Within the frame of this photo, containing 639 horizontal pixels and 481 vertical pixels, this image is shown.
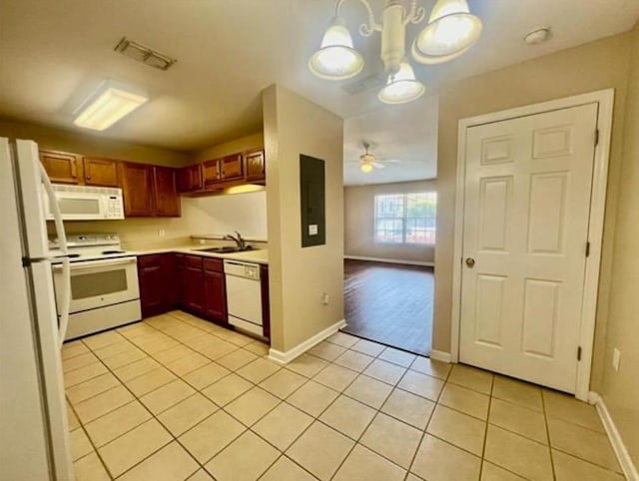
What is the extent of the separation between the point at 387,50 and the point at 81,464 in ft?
8.55

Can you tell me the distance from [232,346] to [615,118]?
3.55 meters

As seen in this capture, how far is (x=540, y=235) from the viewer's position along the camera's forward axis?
6.57ft

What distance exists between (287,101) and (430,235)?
608 cm

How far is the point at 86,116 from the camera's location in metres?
2.68

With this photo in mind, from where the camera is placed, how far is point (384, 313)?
146 inches

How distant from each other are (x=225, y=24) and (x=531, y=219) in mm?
2437

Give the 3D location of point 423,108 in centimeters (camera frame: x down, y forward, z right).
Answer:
(-142, 290, 112)

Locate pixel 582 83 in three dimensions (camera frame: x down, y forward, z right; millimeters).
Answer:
(-1050, 1808, 1757)

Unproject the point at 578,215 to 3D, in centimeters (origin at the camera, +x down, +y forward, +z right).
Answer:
(-18, 187, 179)

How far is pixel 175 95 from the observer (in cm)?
242

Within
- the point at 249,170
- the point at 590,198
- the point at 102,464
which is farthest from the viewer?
the point at 249,170

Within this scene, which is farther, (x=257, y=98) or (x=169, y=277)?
(x=169, y=277)

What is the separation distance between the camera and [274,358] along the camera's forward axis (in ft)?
8.37

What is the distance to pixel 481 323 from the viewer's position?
7.50 feet

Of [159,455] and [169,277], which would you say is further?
[169,277]

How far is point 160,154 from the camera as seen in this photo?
415cm

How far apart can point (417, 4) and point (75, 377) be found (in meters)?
3.63

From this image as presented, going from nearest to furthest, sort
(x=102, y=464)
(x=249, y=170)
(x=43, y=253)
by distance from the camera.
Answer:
(x=43, y=253)
(x=102, y=464)
(x=249, y=170)

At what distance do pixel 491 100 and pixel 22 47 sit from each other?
3.25m

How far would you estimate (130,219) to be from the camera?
389 centimetres

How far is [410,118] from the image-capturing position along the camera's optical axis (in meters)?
3.18

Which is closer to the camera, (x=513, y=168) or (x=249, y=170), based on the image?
(x=513, y=168)
